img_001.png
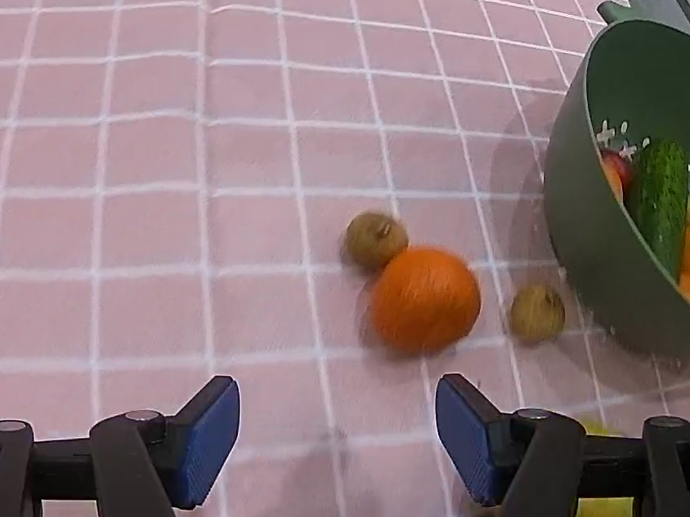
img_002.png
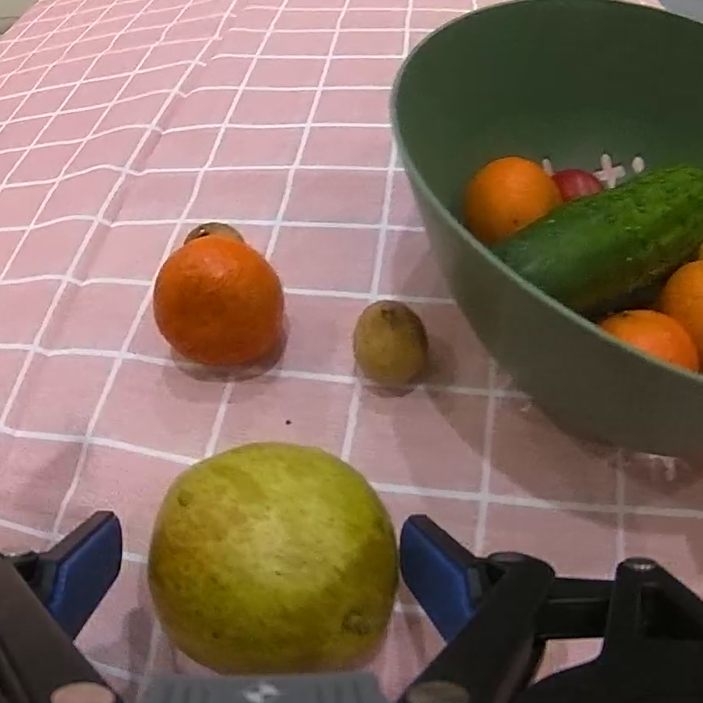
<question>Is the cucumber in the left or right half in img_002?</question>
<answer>Right</answer>
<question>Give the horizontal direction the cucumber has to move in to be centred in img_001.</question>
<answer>Left</answer>
